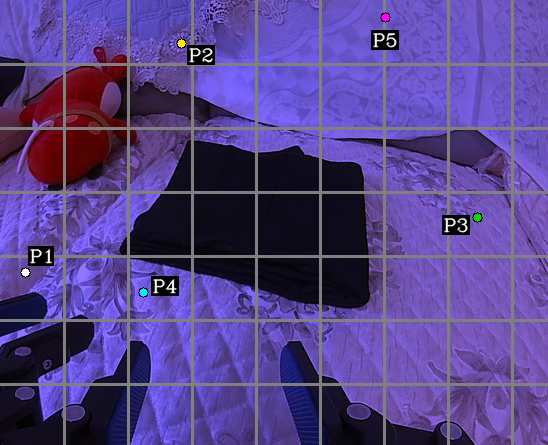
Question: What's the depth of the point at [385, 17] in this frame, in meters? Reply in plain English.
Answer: Around 0.401 m.

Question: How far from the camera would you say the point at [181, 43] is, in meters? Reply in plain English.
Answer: 0.494 m from the camera.

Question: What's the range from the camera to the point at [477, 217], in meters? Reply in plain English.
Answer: The camera is 0.348 m from the point at [477, 217].

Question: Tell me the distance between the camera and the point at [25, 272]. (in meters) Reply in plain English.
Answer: 0.250 m.

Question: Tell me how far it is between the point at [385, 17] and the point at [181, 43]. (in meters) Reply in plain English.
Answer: Best guess: 0.343 m.

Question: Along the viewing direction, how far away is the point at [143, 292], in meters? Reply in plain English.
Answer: The camera is 0.235 m from the point at [143, 292].

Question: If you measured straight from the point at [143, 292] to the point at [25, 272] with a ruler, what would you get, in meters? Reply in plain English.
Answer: ~0.144 m

